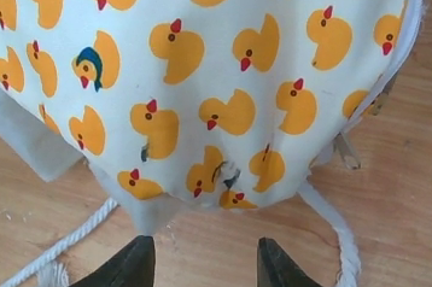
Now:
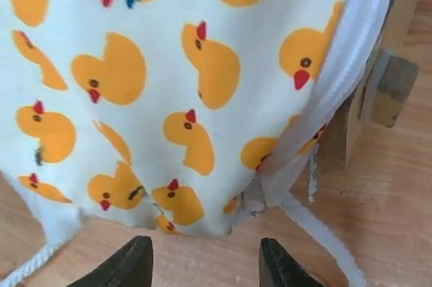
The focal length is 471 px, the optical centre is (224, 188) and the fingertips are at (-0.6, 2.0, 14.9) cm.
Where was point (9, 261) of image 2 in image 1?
[50, 233]
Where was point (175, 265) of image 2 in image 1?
[199, 230]
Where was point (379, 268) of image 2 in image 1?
[364, 225]
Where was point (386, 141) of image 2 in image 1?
[368, 126]
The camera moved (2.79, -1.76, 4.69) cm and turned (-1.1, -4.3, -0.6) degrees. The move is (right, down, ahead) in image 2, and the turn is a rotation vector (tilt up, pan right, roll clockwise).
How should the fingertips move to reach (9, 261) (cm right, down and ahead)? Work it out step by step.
Same point in image 1: (50, 233)
Lens distortion: small
With the camera's turn undone = (50, 233) rotated by (1.1, 4.3, 0.6) degrees = (89, 221)
Disparity in x = 89 - 9 = 80 px
Pixels from centre = 89 - 224 = -135 px
Depth = (focal length · move right - pixels from centre · move ahead) / disparity = (471 · 2.79 - (-135) · 4.69) / 80 = (1314.09 - (-633.15)) / 80 = 1947.24 / 80 = 24.3 cm
Right of the camera ≈ -11.2 cm
Down from the camera ≈ 3.8 cm
Offset = (right, down, depth) - fingertips = (-11.2, 3.8, 24.3) - (-0.6, 2.0, 14.9) = (-10.6, 1.8, 9.4) cm
Would closing now pinch that exact spot? no
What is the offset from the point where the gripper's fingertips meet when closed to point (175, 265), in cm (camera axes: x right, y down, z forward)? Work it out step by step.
Same point in image 1: (199, 230)
Lens distortion: small
With the camera's turn undone = (199, 230) rotated by (1.1, 4.3, 0.6) degrees = (234, 221)
Disparity in x = 234 - 175 = 59 px
Pixels from centre = 234 - 224 = 10 px
Depth = (focal length · move right - pixels from centre · move ahead) / disparity = (471 · 2.79 - 10 · 4.69) / 59 = (1314.09 - 46.9) / 59 = 1267.19 / 59 = 21.5 cm
Right of the camera = (x - centre x) · depth / focal length = (175 - 224) · 21.5 / 471 = -2.2 cm
Down from the camera = (y - centre y) · depth / focal length = (265 - 188) · 21.5 / 471 = 3.5 cm
Offset = (right, down, depth) - fingertips = (-2.2, 3.5, 21.5) - (-0.6, 2.0, 14.9) = (-1.6, 1.5, 6.6) cm
Would closing now pinch that exact spot? no
